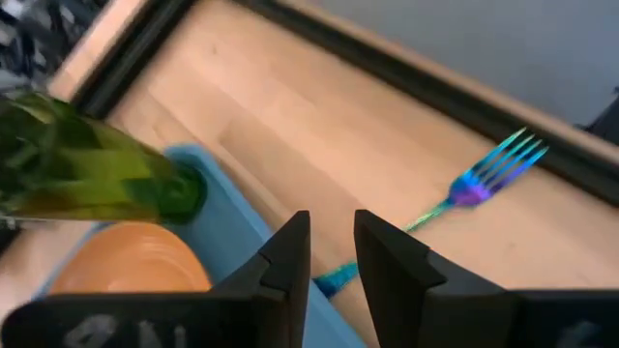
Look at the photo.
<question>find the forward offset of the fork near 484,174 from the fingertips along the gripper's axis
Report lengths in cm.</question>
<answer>I'd say 12.3 cm.</answer>
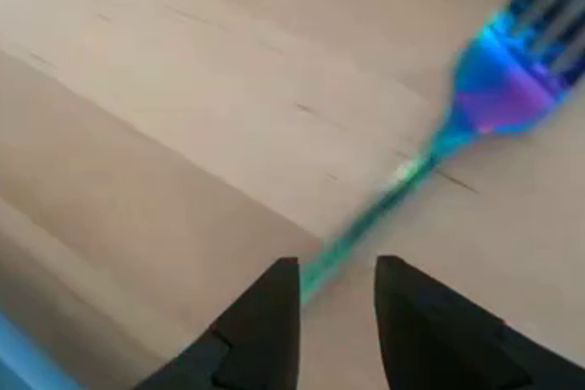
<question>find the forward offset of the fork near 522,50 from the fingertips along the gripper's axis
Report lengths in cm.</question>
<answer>I'd say 4.2 cm.</answer>
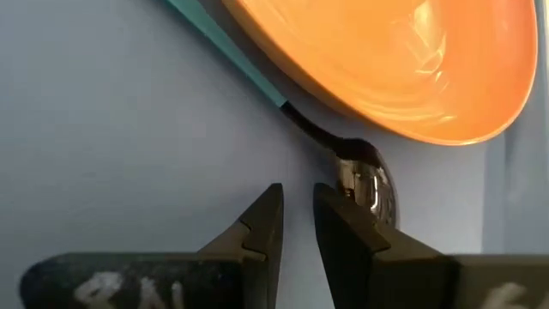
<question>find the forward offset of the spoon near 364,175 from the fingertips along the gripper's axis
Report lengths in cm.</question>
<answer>I'd say 1.3 cm.</answer>
